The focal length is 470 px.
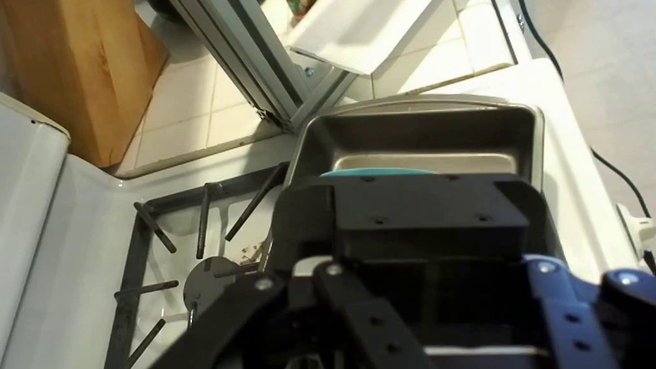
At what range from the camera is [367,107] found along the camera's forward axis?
1.476 ft

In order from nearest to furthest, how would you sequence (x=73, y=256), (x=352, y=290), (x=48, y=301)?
(x=352, y=290) < (x=48, y=301) < (x=73, y=256)

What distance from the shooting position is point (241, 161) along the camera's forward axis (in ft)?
1.90

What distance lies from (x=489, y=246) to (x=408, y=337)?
47 mm

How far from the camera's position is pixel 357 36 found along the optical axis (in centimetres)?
54.0

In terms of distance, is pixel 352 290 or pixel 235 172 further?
pixel 235 172

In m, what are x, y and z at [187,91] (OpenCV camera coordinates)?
(-0.202, -0.134, 0.679)

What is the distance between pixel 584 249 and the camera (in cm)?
38.1

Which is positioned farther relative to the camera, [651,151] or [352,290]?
[651,151]

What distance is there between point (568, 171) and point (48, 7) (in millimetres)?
595

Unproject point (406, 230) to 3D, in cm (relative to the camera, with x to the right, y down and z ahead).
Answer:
(2.1, 1.2, 12.4)

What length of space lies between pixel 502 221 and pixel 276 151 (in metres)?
0.46

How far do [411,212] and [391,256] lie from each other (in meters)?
0.01

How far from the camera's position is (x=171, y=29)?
0.76 metres

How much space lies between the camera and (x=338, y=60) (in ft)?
1.74

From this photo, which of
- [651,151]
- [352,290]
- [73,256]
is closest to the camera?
[352,290]

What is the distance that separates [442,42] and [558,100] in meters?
0.15

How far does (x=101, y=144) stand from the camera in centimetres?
60.5

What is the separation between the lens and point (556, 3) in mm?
1801

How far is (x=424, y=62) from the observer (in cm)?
54.5

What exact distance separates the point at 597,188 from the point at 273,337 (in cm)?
37.8

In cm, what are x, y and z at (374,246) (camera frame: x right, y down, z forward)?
(1.3, 1.7, 12.5)
